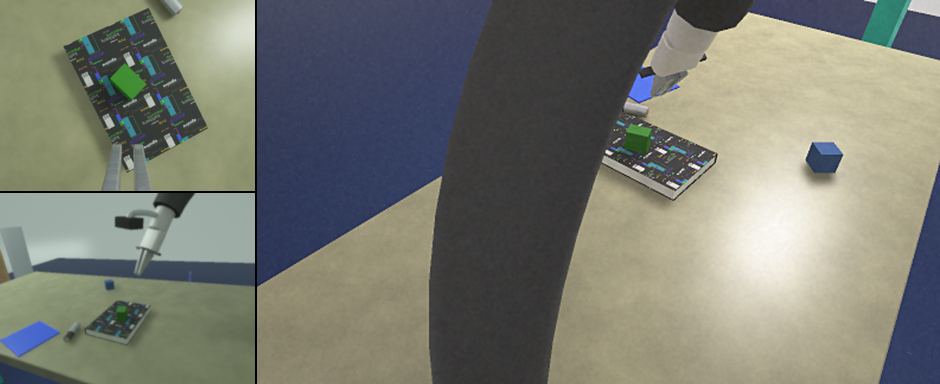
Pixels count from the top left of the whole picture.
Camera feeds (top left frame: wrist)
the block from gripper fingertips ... 10.0 cm
